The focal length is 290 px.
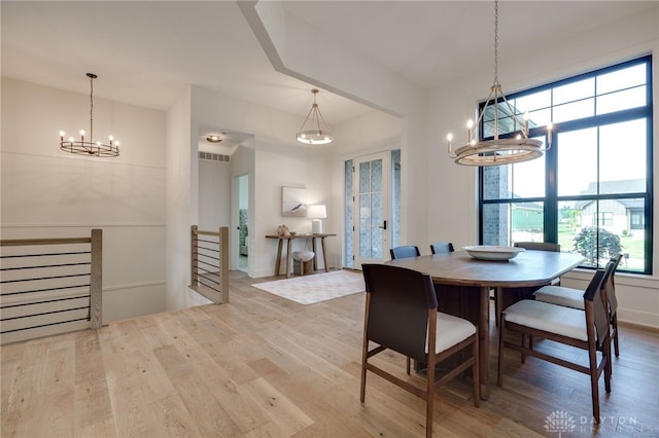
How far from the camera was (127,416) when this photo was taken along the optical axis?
5.35ft

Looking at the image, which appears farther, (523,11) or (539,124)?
(539,124)

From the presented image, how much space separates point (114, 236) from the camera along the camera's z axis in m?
5.25

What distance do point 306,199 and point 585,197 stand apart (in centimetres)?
451

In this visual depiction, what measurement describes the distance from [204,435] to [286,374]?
67 centimetres

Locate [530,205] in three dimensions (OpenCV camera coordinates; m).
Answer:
(2.67, -0.18, 3.79)

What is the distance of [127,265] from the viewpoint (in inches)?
210

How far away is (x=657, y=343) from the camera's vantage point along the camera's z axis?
2562 millimetres

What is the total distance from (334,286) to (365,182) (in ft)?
7.75

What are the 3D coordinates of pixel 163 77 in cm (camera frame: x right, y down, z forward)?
(-251, -214, 432)

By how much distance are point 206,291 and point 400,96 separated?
409cm

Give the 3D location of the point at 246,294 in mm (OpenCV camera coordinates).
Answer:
(-1227, 1120, 4234)

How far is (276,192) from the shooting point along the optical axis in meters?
5.75

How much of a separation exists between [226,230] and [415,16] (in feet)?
10.9

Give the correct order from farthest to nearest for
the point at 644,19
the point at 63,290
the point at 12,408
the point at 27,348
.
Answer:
the point at 63,290 > the point at 644,19 > the point at 27,348 > the point at 12,408

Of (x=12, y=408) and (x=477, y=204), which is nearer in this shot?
(x=12, y=408)

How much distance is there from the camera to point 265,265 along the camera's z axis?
18.2 feet

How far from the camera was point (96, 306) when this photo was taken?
2873 millimetres

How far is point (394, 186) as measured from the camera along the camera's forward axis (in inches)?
218

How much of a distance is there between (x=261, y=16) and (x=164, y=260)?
5111 millimetres

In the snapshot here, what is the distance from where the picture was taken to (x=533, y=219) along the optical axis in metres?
3.79

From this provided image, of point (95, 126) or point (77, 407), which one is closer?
point (77, 407)

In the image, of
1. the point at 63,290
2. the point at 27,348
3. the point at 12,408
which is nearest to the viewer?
the point at 12,408
